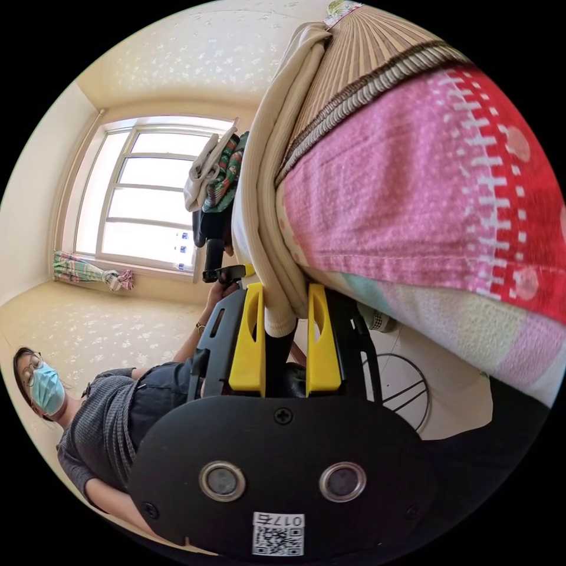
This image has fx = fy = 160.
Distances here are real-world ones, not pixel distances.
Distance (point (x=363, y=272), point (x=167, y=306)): 74.2 in.
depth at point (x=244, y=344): 2.9 in.
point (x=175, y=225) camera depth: 59.9 in.
